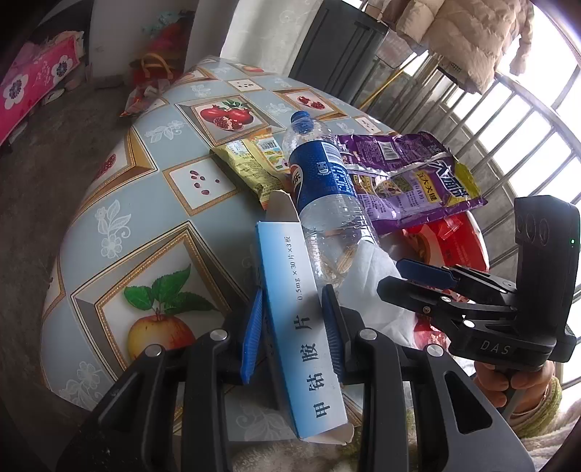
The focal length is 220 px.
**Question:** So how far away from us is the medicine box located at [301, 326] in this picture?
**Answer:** 0.109 metres

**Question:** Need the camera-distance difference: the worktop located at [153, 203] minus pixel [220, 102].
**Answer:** -0.127 metres

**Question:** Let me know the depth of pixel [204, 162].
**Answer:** 0.231 metres

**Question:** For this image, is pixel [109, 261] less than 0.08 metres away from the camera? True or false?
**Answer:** false

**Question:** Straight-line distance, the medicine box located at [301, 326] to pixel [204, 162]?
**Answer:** 0.211 metres

